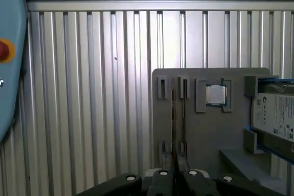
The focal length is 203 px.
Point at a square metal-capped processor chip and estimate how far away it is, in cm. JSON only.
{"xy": [216, 95], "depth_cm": 33.8}
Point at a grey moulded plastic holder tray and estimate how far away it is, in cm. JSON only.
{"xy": [210, 139], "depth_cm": 35.1}
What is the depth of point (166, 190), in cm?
9.2
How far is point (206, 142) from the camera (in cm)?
35.1
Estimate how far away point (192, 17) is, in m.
0.345
